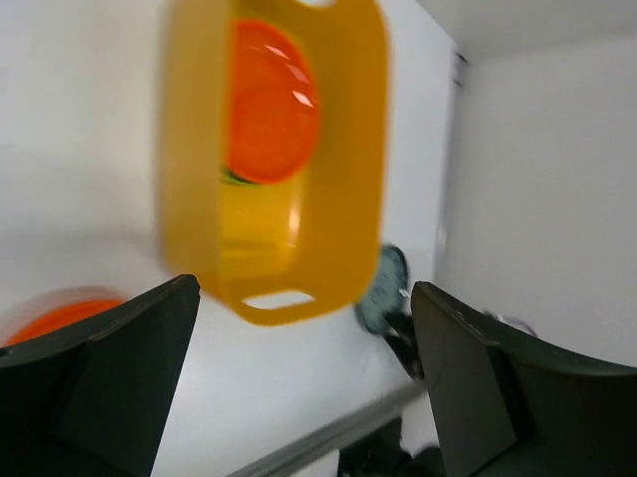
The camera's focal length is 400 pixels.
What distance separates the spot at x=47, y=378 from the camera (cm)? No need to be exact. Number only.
7
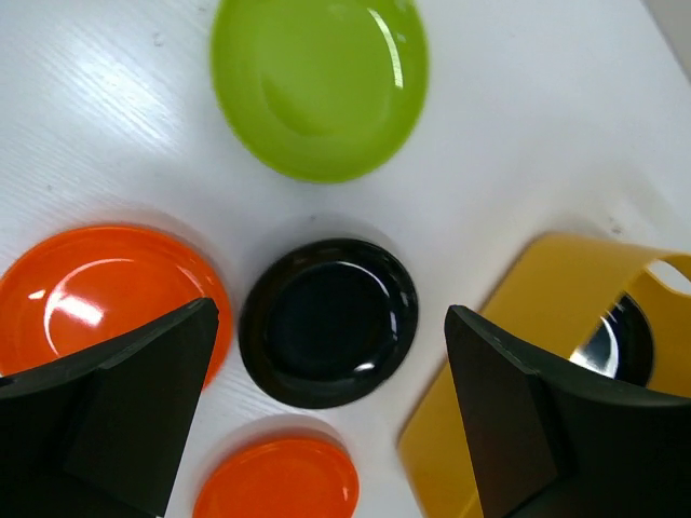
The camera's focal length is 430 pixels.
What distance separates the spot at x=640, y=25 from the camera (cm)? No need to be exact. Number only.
36
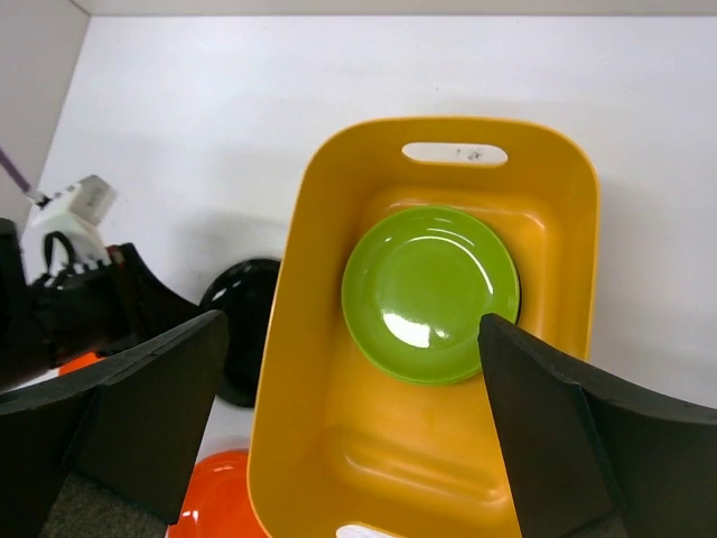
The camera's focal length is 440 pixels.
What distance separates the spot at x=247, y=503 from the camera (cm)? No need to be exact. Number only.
42
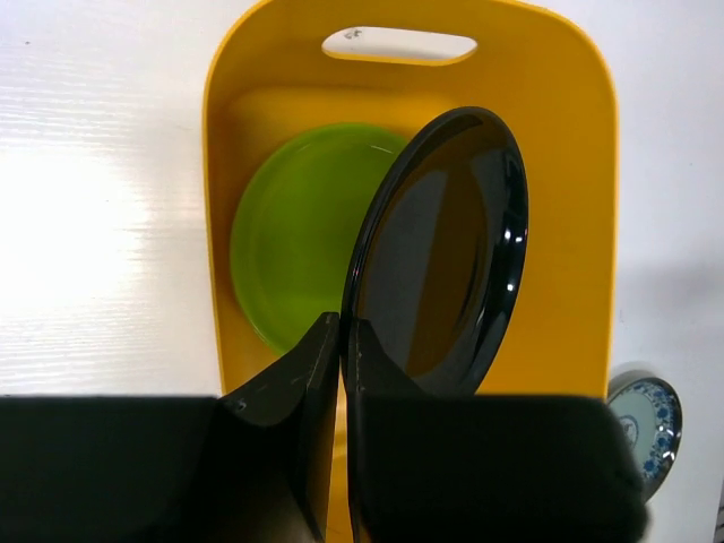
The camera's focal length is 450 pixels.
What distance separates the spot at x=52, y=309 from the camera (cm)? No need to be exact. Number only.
24
